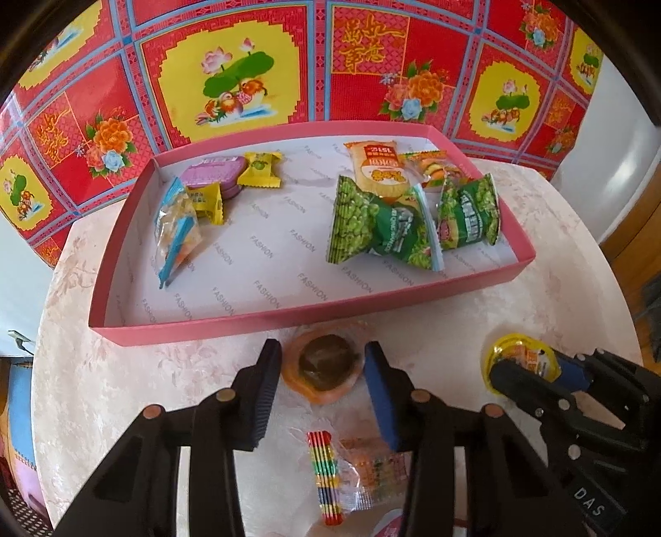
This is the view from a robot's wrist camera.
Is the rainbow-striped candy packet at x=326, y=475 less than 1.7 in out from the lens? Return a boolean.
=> false
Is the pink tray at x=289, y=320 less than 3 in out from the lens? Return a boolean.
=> false
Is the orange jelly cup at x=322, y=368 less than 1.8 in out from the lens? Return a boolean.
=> false
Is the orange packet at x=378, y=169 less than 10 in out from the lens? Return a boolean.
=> true
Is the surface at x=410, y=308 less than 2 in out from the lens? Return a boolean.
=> false
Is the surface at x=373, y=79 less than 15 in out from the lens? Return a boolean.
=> true
